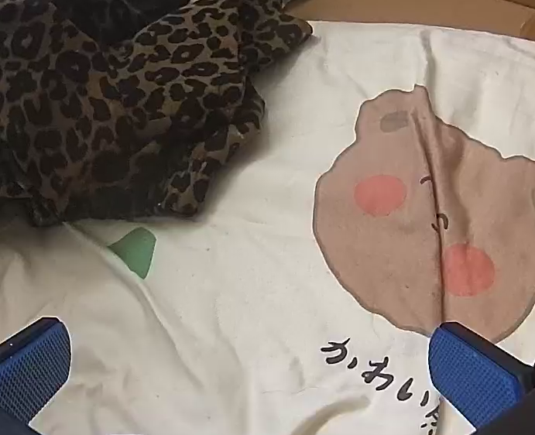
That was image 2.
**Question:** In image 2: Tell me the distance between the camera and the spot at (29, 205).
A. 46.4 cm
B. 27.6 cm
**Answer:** A

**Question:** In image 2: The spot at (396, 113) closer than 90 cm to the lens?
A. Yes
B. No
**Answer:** A

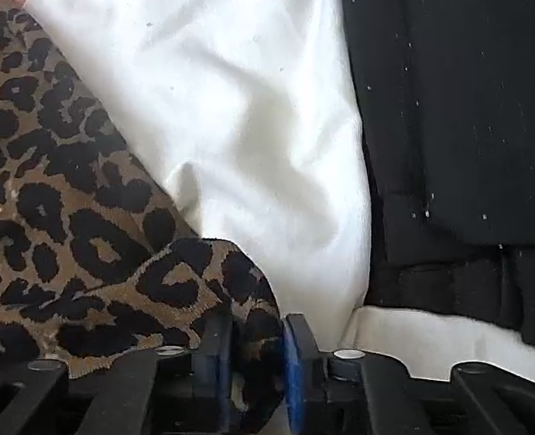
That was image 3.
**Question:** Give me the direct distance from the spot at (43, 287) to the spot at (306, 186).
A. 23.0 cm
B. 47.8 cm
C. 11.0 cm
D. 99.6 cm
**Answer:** C

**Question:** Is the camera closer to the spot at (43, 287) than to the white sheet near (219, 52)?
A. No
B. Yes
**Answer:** B

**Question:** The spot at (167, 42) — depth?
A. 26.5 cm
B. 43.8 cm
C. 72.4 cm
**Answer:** A

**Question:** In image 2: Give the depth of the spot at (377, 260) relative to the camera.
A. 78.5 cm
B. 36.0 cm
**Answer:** B

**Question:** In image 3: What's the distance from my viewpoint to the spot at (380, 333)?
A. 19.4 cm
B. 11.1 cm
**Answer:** A

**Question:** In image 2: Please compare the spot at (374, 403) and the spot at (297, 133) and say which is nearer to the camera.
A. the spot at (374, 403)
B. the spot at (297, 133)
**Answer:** A

